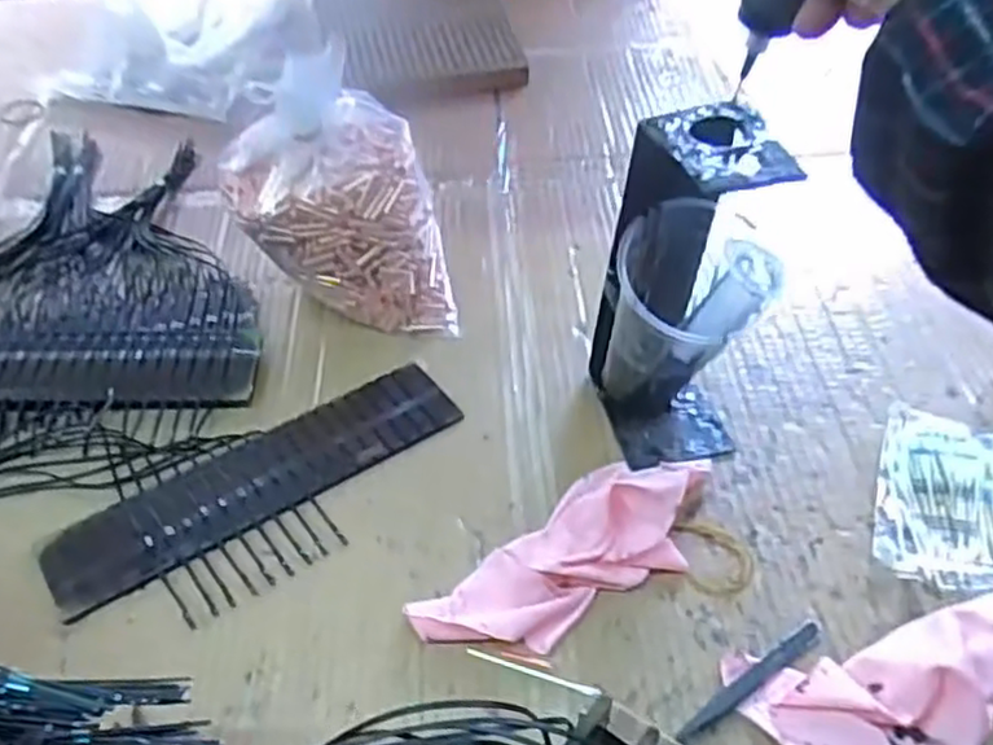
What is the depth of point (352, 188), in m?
0.515
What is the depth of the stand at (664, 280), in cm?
46.6
